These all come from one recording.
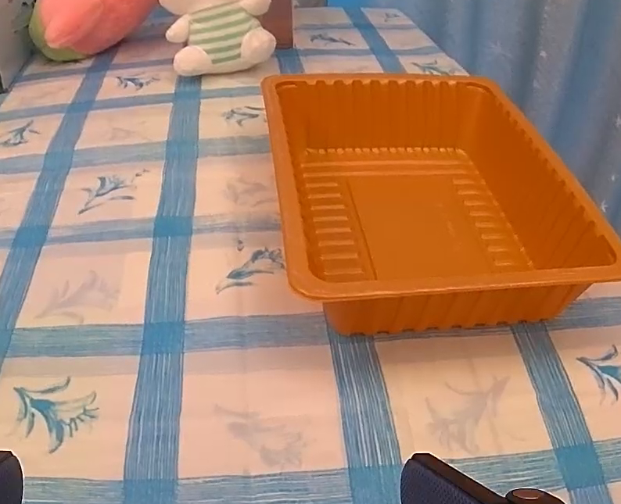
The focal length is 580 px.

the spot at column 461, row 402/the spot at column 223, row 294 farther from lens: The spot at column 223, row 294
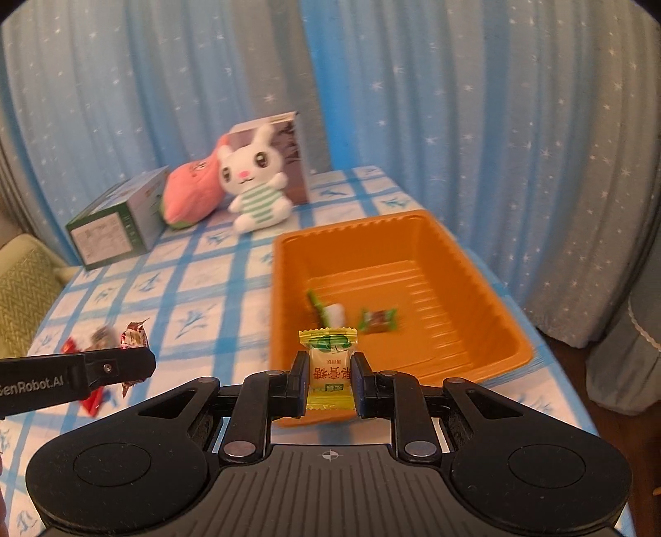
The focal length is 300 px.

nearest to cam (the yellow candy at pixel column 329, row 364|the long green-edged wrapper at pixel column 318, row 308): The yellow candy
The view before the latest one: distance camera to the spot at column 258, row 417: 31.5 cm
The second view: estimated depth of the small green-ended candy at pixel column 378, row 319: 33.9 cm
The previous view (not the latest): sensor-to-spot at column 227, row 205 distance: 46.5 cm
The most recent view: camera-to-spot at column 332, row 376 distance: 13.9 cm
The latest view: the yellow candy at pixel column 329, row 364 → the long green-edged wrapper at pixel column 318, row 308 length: 20.1 cm
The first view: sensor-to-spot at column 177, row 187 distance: 48.4 cm
